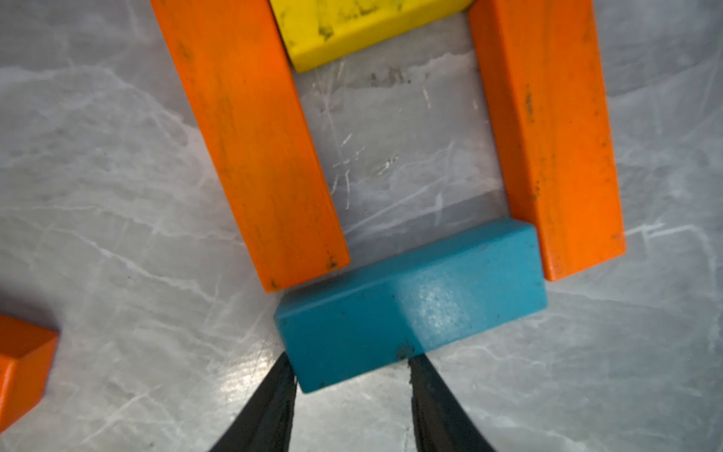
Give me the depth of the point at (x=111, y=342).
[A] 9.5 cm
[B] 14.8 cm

A

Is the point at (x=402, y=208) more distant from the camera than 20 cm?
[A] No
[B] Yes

A

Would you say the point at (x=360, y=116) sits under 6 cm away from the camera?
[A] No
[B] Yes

A

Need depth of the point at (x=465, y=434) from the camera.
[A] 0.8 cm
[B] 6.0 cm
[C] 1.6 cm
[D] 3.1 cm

B

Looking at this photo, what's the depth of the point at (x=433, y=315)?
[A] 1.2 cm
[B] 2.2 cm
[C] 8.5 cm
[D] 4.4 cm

C

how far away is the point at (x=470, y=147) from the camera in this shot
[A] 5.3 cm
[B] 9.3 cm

B

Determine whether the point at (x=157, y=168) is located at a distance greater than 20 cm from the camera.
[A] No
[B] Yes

A

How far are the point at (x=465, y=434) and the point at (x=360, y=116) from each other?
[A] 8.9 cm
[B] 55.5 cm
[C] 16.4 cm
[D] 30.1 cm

A

